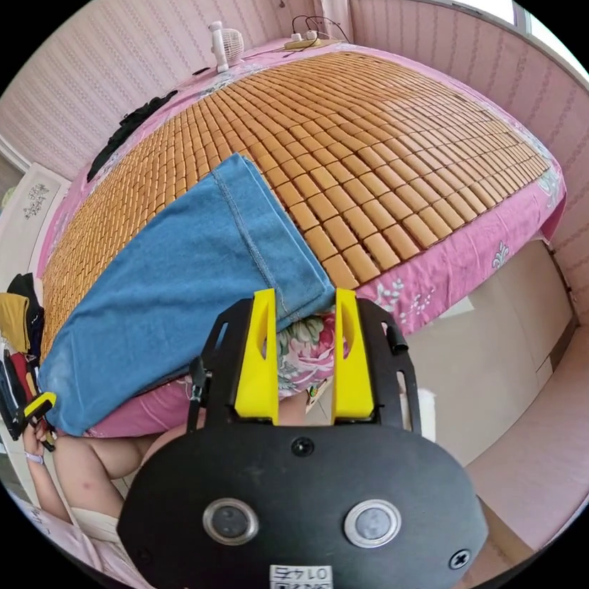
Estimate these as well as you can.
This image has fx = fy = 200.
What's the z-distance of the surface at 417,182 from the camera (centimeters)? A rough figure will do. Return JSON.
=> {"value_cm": 21}
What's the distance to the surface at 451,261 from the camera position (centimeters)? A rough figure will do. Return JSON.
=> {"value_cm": 19}
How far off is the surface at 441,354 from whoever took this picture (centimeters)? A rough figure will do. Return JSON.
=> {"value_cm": 62}
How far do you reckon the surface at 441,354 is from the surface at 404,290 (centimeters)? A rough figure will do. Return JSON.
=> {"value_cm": 66}
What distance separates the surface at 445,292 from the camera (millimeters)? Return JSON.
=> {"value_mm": 200}
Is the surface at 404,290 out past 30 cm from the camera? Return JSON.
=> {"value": false}
